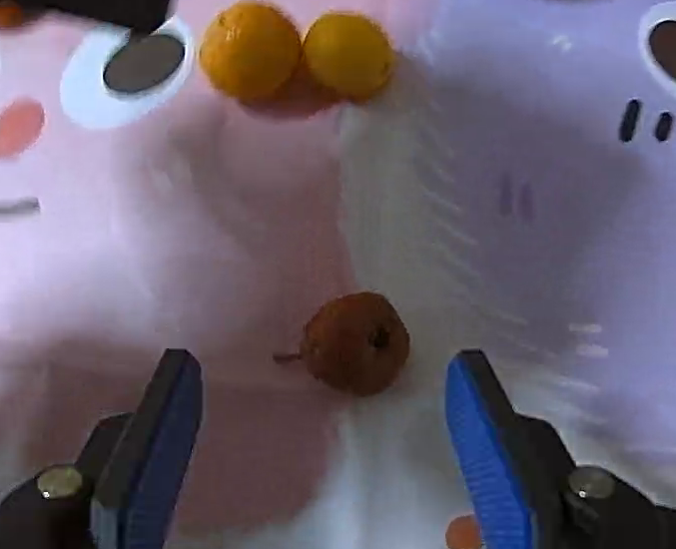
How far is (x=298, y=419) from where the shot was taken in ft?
0.617

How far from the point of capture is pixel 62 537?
71 millimetres

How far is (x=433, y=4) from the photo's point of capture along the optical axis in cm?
24.3

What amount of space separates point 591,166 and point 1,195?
0.240 meters

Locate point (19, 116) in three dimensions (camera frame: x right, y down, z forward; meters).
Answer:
(-0.149, -0.071, 0.250)

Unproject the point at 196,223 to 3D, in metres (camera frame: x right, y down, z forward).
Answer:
(-0.052, -0.018, 0.218)

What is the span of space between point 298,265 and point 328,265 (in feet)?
0.034

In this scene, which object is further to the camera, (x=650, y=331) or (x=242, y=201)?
(x=242, y=201)

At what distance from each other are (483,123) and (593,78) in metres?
0.053

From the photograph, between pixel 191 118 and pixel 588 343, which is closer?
pixel 588 343

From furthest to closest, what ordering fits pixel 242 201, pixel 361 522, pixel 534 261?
pixel 242 201 → pixel 534 261 → pixel 361 522

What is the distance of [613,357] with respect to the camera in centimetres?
18.2

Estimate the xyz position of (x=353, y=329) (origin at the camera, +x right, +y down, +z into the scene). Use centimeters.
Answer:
(0.5, 1.6, 17.2)

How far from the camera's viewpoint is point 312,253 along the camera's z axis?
20.8 centimetres

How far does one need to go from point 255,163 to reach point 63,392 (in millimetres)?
111

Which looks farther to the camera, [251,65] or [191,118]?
[191,118]

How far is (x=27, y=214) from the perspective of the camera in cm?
22.9

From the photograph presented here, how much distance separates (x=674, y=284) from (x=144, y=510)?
0.179 m

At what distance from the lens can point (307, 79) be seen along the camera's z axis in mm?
235

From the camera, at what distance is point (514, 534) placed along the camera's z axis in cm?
8.0

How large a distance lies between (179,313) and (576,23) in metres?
0.199

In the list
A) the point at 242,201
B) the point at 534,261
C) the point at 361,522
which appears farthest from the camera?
the point at 242,201

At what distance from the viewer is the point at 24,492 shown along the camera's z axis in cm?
7.6
